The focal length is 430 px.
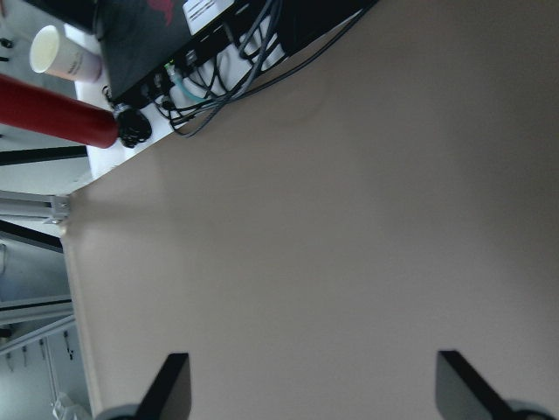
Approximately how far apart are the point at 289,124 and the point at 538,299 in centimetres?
25.0

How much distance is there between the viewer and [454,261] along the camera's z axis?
0.321m

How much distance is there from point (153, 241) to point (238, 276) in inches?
4.86

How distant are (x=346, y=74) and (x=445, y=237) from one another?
0.163m

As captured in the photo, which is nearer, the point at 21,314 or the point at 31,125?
the point at 31,125

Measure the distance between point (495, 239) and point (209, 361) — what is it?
303 millimetres

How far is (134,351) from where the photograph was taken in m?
0.486

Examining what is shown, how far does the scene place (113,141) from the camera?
60.2 centimetres

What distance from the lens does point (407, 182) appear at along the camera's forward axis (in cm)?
34.1

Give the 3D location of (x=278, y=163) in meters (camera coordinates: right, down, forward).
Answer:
(-0.037, -0.043, 0.403)

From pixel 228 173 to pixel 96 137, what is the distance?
0.882 feet

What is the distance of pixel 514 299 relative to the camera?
0.299 m

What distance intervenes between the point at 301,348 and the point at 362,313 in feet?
0.237

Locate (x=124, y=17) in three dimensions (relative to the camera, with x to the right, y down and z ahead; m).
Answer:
(-0.252, -0.252, 0.556)

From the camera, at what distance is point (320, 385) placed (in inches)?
14.84

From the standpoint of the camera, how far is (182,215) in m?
0.460

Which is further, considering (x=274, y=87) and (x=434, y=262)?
(x=274, y=87)

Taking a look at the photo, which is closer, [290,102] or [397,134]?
[397,134]

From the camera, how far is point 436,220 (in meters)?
0.329

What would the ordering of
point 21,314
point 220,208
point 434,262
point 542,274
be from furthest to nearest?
point 21,314 → point 220,208 → point 434,262 → point 542,274

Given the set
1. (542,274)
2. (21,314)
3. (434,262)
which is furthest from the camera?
(21,314)

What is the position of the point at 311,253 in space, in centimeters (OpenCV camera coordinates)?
(-0.5, 4.0, 38.6)

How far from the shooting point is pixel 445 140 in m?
0.328
